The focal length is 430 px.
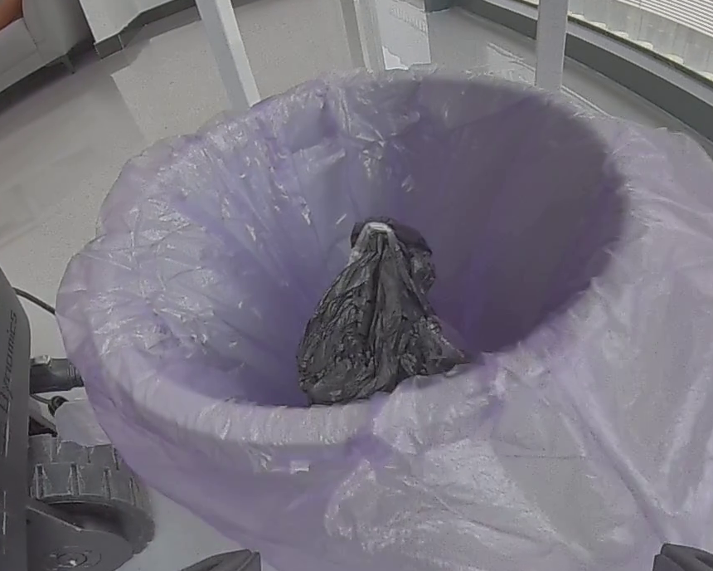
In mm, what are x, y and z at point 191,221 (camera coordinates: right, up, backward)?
(-85, 33, -221)

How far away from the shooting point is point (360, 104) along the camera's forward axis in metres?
0.247

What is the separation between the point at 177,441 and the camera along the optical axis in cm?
11.3

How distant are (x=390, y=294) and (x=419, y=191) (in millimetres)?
102

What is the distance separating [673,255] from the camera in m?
0.108

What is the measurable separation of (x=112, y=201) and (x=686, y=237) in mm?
236

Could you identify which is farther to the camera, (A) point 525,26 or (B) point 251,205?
(A) point 525,26

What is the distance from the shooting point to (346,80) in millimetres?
246

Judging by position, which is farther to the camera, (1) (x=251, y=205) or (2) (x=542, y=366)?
(1) (x=251, y=205)

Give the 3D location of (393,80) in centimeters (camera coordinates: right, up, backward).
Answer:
(1.8, 11.8, -24.0)

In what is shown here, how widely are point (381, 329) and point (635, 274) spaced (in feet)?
0.305

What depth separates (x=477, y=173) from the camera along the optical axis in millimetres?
220

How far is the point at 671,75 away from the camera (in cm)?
57.7

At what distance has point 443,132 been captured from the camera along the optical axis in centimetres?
23.4

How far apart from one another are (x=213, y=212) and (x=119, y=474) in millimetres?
207

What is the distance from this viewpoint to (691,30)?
1.788 feet

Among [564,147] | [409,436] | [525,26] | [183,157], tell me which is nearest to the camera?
[409,436]

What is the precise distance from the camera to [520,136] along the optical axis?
7.69 inches

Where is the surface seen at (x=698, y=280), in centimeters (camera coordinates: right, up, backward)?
(10.0, 0.4, -10.2)

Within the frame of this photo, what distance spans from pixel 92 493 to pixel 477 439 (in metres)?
0.286

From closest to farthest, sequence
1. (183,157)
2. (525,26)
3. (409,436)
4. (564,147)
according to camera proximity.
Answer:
1. (409,436)
2. (564,147)
3. (183,157)
4. (525,26)

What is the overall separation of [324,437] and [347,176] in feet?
0.632

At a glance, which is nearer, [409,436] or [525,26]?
[409,436]
